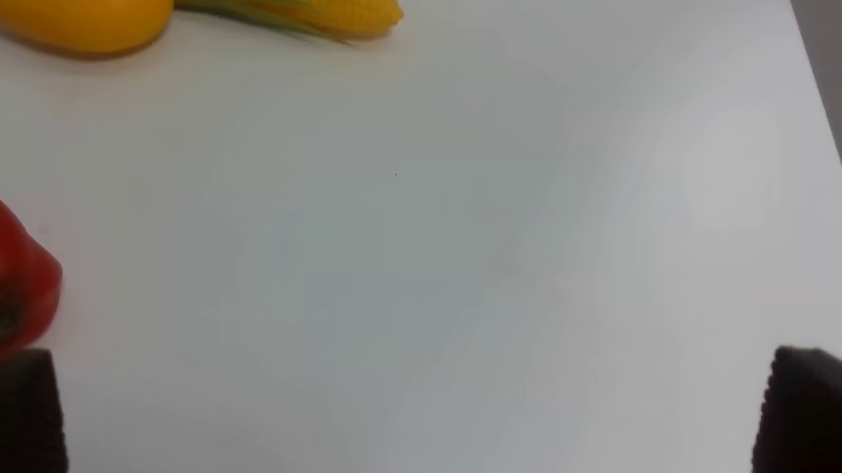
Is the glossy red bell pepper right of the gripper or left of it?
left
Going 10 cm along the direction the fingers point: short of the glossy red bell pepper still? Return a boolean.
true
